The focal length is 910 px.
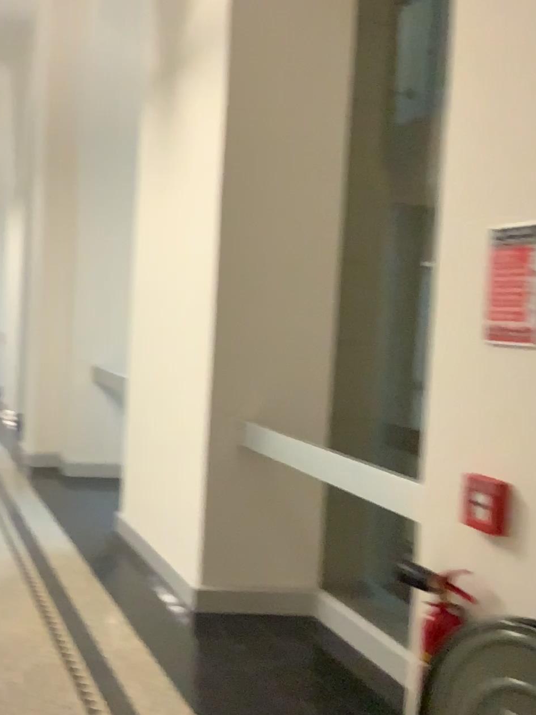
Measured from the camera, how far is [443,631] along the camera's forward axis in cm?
239

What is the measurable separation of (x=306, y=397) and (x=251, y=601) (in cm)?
106

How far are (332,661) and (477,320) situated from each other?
6.73ft

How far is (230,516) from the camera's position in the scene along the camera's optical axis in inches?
177

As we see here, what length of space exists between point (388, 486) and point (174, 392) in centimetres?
194

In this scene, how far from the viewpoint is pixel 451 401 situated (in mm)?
2549

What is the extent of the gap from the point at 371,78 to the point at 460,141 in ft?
6.76

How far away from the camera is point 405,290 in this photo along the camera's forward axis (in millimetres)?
4856

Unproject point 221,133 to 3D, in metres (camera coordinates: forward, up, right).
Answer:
(4.40, 1.08, -0.22)

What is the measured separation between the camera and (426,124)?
15.8 feet

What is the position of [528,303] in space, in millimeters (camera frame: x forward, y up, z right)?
(2291, 133, 640)

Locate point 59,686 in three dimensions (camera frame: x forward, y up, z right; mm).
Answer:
(3502, -1280, -808)

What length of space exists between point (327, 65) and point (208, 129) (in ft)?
2.13

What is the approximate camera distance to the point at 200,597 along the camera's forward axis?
4.57 meters

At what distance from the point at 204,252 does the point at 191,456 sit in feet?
3.41

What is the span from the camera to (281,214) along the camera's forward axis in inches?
175

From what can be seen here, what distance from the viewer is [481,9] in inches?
97.0

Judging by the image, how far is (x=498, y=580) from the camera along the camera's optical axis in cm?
236
